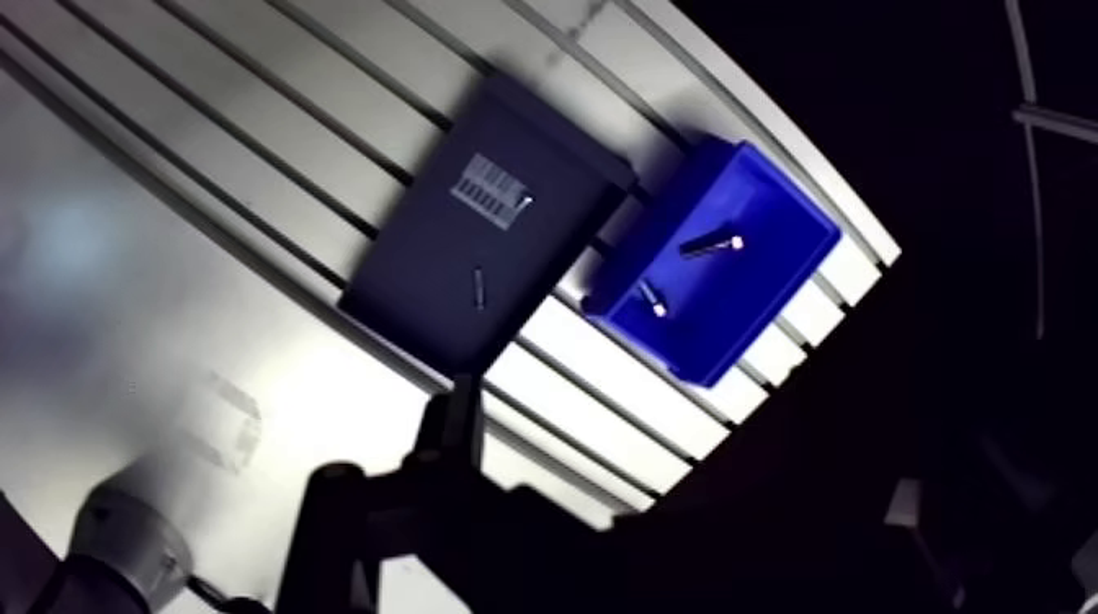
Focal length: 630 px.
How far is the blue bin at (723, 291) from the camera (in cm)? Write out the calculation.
Real span ≈ 11.8 cm
Edges: (647, 212), (775, 314)
Span in pixels = √((775 − 647)² + (314 − 212)²) = 164 px
Depth = focal length × real span ÷ span in pixels = 630 × 11.8 ÷ 164 = 45.3 cm
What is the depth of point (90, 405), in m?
0.51
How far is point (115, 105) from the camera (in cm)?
41.2
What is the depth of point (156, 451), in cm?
52.9
